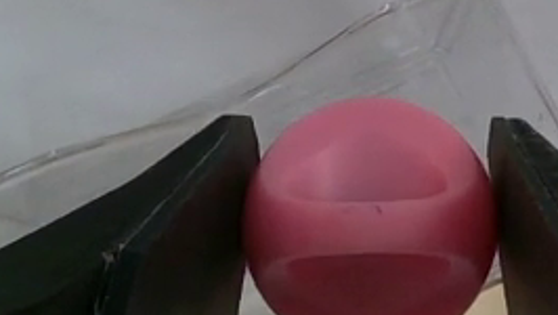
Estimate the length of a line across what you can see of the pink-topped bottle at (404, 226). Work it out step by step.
True size ≈ 3.9 cm
Edge pixels: (246, 226), (496, 226)
Apparent size = 496 - 246 = 250 px
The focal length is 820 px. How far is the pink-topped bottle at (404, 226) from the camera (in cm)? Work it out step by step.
Distance = focal length · true size / apparent size = 820 · 3.9 / 250 = 12.8 cm
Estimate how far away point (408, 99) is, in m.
0.291
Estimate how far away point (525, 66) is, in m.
0.300
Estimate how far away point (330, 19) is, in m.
0.293
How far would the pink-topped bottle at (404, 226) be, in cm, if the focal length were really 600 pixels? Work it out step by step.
Distance = focal length · true size / apparent size = 600 · 3.9 / 250 = 9.4 cm
